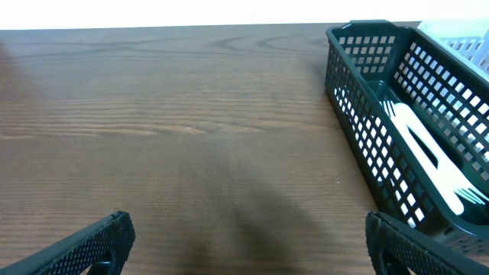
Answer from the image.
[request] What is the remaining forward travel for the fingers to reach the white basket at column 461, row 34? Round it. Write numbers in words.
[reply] Thirty-one centimetres.
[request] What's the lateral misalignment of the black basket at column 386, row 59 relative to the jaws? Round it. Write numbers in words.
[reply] Twenty-one centimetres right.
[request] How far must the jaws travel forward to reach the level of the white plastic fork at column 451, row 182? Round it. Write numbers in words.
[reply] Fourteen centimetres.
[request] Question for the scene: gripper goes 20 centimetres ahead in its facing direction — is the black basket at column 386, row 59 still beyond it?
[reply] Yes.
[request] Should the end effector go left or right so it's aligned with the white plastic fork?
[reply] Right.
